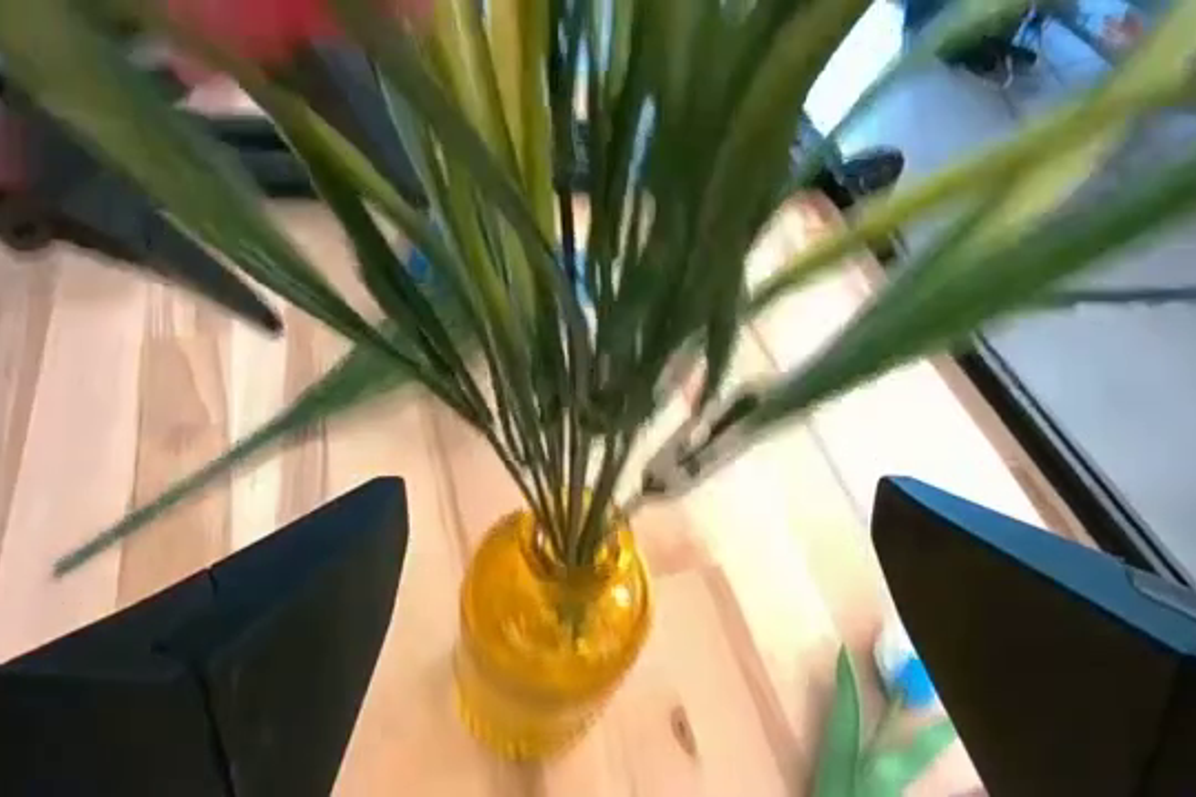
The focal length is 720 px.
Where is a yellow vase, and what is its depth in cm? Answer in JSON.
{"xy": [557, 618], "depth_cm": 21.6}
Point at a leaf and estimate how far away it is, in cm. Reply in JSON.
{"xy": [831, 742], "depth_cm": 30.2}
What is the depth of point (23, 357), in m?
0.35
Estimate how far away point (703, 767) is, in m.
0.29
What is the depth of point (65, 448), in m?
0.33
